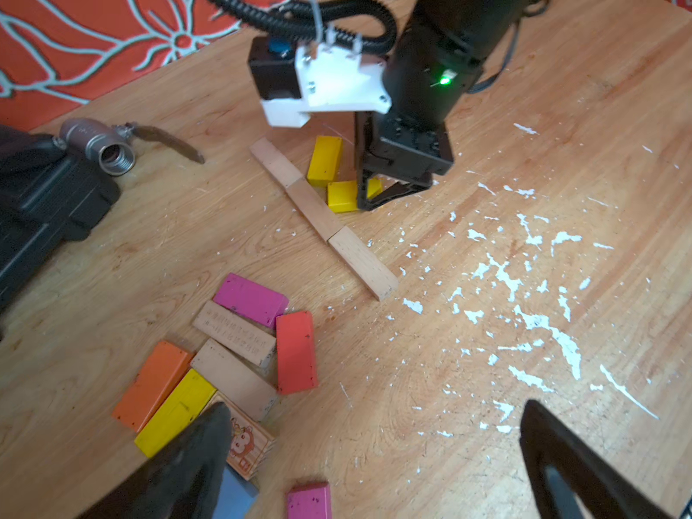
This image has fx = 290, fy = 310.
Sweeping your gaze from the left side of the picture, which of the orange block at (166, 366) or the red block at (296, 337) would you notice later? The red block.
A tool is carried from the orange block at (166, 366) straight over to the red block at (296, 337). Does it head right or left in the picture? Right.
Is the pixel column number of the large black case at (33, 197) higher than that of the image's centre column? No.
